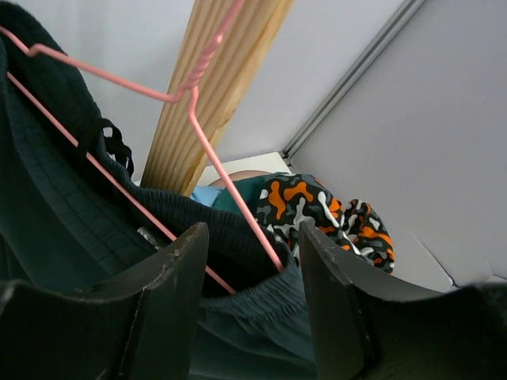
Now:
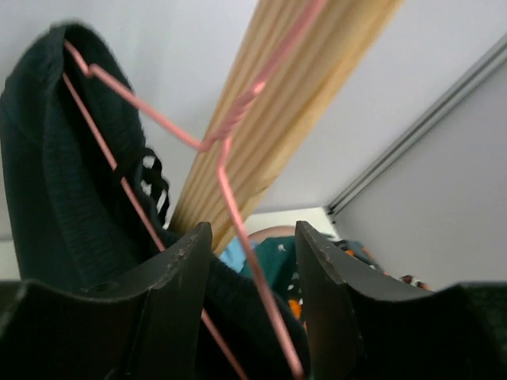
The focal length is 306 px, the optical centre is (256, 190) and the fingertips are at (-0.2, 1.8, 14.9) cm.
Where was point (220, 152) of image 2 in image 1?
[189, 98]
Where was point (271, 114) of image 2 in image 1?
[227, 57]
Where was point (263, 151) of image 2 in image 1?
[223, 89]
